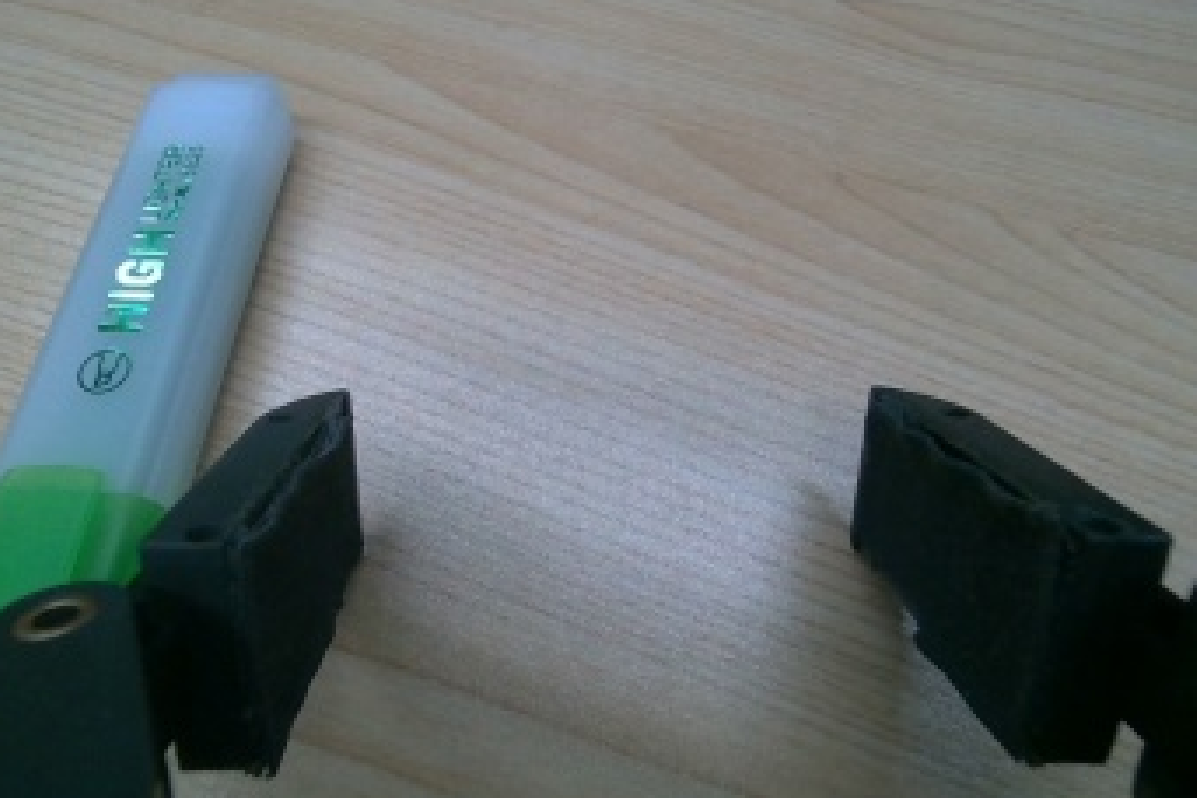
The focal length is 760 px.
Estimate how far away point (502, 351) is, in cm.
12.1
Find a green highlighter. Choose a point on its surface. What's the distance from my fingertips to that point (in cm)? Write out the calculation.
Where the fingertips would meet: pixel (601, 425), depth ≈ 11.2 cm
Green highlighter: pixel (103, 446), depth ≈ 9.8 cm
Ahead = object depth - fingertip depth = 9.8 - 11.2 = -1.4 cm
Right of the fingertips ≈ -6.5 cm
Down from the fingertips ≈ 0.2 cm
Distance = √(ahead² + right² + down²) = √((-1.4)² + (-6.5)² + 0.2²) = 6.7 cm
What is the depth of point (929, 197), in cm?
13.8
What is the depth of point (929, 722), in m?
0.094
